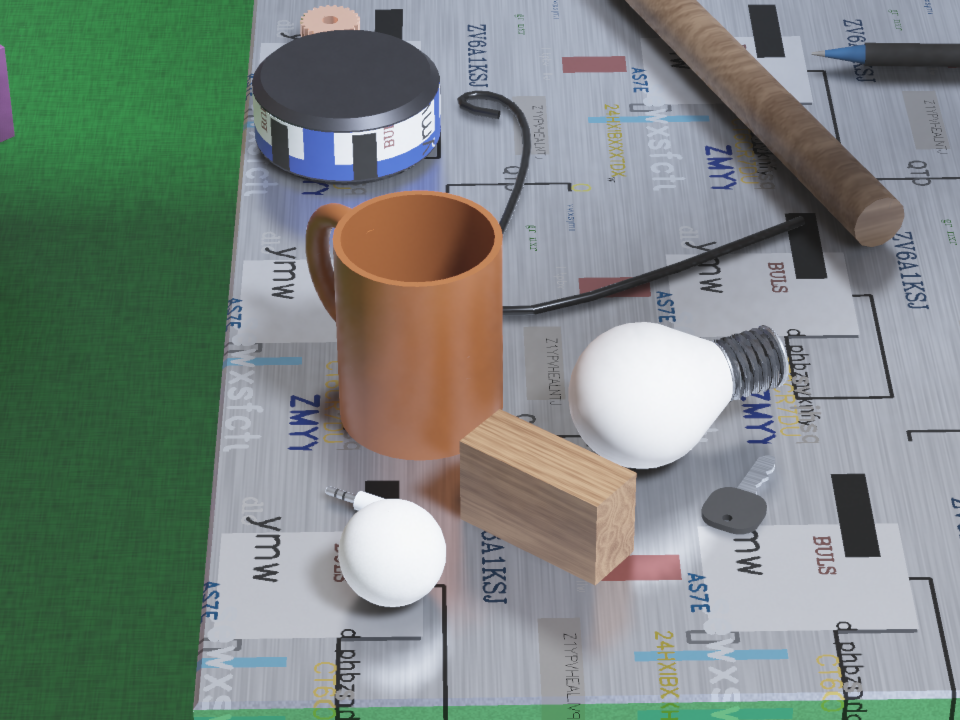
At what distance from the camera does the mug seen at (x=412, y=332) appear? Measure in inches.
45.0
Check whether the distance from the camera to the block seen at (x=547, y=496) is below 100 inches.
yes
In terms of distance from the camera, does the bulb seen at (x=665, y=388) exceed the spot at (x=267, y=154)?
no
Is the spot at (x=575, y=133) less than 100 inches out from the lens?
yes
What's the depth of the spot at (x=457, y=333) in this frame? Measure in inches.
45.2
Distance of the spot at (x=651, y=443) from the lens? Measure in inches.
45.1
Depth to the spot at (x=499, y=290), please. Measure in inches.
45.7
